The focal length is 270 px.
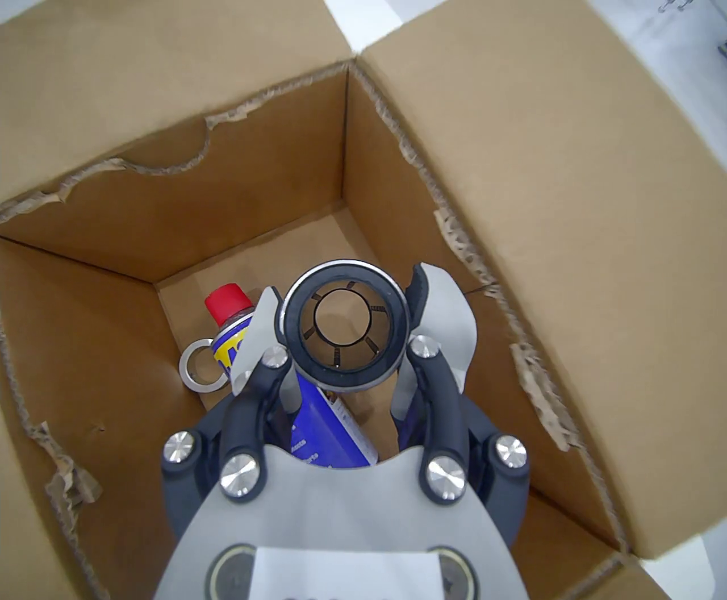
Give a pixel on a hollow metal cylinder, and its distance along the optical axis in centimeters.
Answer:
(345, 373), 10.2 centimeters

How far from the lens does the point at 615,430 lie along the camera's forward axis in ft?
0.360

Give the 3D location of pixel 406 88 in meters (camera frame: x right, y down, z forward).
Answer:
(0.027, -0.107, 0.143)

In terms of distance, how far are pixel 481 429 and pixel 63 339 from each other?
8.66 inches

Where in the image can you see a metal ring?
[185,366]

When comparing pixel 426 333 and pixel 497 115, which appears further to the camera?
pixel 497 115

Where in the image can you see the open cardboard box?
(226, 186)

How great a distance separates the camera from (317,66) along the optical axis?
14.5 cm

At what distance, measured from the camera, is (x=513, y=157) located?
12.9cm

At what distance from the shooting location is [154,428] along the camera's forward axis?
18.4cm

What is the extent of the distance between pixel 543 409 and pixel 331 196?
9.66 inches

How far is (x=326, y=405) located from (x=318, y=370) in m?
0.110

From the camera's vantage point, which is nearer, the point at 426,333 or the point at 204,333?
the point at 426,333

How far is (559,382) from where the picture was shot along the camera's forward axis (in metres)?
0.117

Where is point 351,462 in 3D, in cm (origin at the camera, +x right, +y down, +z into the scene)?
(-0.4, 12.9, 19.4)

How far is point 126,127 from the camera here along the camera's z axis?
0.132 m

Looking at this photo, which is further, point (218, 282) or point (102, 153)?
point (218, 282)

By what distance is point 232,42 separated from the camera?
0.141 metres

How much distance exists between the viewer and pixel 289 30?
0.145 metres

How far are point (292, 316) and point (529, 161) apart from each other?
0.438ft

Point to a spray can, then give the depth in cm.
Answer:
[231,324], 20.9 cm
